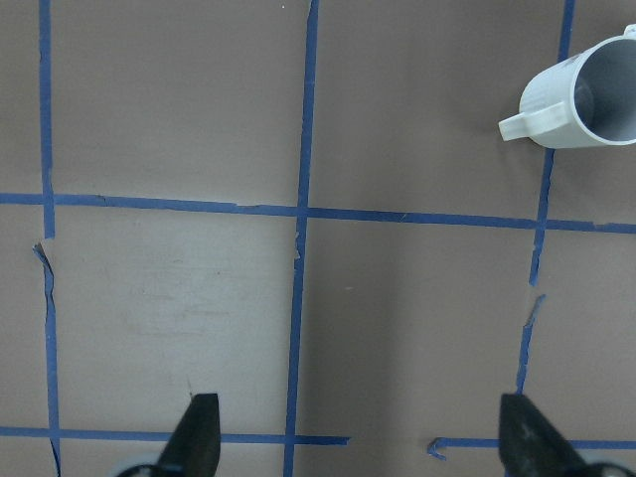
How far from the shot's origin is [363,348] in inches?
18.61

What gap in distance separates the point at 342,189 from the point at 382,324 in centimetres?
14.4

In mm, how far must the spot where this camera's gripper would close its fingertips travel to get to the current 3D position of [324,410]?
343

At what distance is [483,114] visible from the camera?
17.50 inches

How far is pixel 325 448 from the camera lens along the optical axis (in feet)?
1.60

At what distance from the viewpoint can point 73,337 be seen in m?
0.46

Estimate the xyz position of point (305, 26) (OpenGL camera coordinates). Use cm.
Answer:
(-1.6, 19.5, -42.5)

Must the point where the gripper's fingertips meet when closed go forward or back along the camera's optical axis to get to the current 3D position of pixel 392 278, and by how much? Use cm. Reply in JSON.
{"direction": "forward", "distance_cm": 30.3}

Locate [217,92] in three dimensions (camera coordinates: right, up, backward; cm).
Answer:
(-9.8, 13.5, -43.0)

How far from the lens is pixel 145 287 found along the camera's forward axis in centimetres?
45.3

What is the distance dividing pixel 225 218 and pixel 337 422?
243mm

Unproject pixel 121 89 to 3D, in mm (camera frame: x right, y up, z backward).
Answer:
(-186, 137, -425)

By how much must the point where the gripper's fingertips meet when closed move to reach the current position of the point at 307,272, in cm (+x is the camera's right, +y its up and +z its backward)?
(-2.7, 2.3, -29.8)

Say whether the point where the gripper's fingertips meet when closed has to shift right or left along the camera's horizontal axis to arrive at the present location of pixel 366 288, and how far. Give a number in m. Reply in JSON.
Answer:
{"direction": "right", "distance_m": 0.032}

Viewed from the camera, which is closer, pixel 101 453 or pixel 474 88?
pixel 474 88

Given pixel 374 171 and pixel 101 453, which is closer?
pixel 374 171

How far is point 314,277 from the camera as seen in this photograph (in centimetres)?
46.0

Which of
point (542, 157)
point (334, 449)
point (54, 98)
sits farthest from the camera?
point (334, 449)

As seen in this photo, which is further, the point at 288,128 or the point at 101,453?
the point at 101,453

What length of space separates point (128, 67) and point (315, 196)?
8.23 inches

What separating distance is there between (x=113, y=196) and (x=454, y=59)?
1.146 feet

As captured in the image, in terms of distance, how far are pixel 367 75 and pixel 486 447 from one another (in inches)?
16.08

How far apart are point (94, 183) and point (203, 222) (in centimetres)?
10.7

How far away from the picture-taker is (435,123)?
17.46 inches

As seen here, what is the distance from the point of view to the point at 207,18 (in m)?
0.42

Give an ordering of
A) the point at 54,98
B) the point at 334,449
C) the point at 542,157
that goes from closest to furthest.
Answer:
the point at 54,98 → the point at 542,157 → the point at 334,449

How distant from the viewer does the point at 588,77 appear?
0.42 meters
